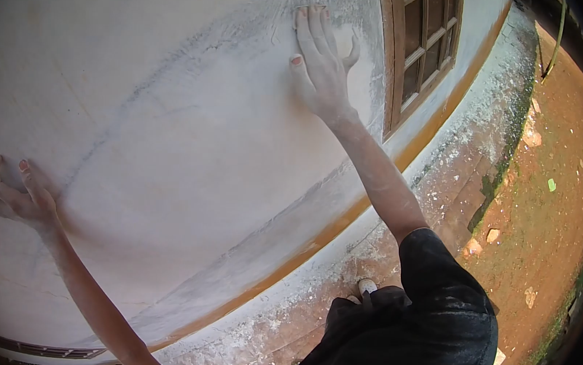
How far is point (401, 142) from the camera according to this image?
0.98 meters

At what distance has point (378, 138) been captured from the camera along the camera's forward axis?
756 millimetres

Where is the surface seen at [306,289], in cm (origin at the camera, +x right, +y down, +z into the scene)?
(11.7, 75.8, 145.9)

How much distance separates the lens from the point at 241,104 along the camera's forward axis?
0.30 meters

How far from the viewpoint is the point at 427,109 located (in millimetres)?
944

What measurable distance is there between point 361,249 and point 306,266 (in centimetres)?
39.7

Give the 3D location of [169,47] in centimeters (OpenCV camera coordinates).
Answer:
(-12.9, -14.7, 18.3)

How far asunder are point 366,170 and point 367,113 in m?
0.30

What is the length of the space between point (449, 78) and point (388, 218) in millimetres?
1085

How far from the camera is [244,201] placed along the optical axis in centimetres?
48.3

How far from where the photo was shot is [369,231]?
4.812ft

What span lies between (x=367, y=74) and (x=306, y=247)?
37.82 inches

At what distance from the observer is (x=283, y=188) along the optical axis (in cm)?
54.9

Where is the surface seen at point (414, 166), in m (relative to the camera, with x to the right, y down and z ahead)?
(0.938, -0.110, 1.517)

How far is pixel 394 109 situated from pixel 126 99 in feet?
2.46

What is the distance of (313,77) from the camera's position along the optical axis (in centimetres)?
28.9

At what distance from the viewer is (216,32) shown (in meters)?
0.20
